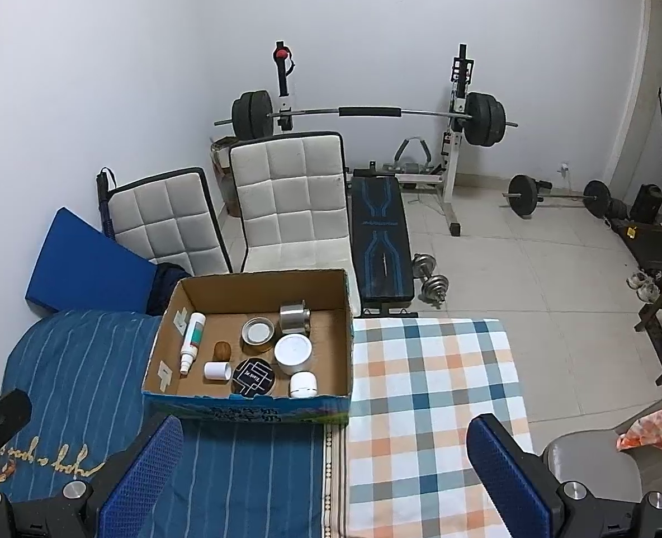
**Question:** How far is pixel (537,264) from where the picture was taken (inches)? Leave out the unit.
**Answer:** 70.8

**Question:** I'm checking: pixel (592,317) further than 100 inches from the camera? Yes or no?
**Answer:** No

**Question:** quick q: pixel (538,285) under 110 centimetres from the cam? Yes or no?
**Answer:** No

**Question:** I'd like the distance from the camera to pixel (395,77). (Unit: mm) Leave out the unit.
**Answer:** 1841

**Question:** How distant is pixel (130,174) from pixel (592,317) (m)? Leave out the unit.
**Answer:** 2.340

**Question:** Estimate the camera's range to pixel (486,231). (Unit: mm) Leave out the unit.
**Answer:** 1995

